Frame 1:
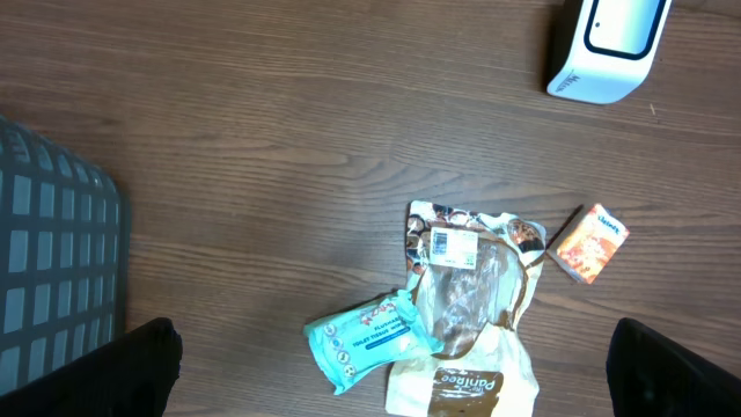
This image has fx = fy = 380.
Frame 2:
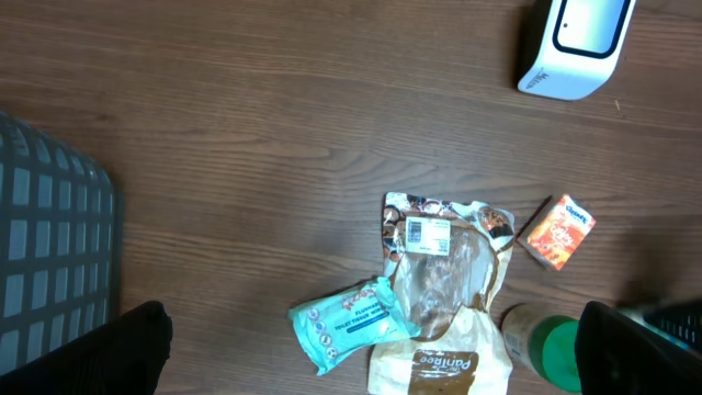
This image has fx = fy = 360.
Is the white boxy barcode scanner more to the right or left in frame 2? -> Right
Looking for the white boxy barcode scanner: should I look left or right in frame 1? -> Right
